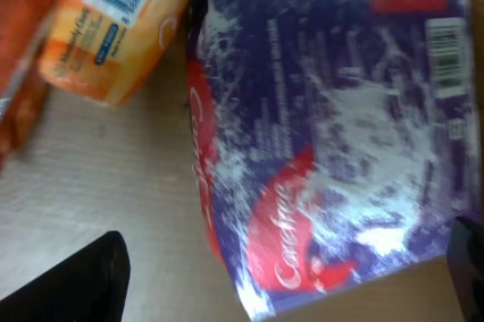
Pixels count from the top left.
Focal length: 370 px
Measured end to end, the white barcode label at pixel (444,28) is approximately 32 mm.
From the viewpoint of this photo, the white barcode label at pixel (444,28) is 147 mm away.
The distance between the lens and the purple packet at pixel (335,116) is 131 mm.
